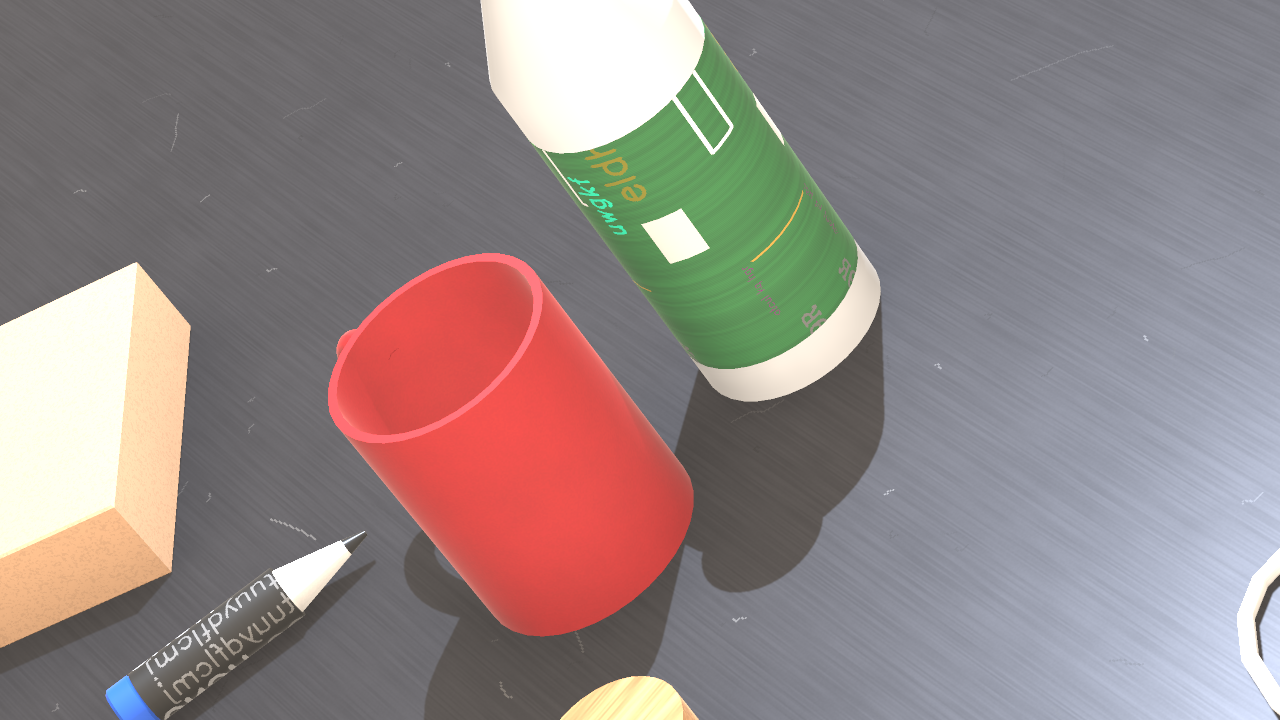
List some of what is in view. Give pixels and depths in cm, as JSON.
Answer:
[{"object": "marker", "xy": [227, 635], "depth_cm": 135.0}]

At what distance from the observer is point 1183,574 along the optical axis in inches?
46.29

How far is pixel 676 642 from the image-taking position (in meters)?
1.263

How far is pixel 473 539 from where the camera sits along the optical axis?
1.268 metres

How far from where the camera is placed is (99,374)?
4.752 feet

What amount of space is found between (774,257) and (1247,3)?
0.553 feet

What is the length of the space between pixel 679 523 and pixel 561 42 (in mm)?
152

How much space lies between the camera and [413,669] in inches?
51.82

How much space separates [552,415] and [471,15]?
1.084 feet

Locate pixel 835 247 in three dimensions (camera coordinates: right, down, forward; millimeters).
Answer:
(58, -33, 1304)

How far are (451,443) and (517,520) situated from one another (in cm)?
3.5

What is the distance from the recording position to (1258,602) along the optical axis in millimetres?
1150

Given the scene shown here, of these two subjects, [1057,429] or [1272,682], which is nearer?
[1272,682]

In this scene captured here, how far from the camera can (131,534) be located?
4.597ft

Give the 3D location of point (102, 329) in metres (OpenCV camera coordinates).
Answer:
(-0.179, -0.010, 1.466)

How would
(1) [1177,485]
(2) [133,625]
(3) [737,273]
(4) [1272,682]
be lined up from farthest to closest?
1. (2) [133,625]
2. (3) [737,273]
3. (1) [1177,485]
4. (4) [1272,682]

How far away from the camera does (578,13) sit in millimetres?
1233

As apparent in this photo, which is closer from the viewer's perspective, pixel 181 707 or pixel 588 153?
pixel 588 153
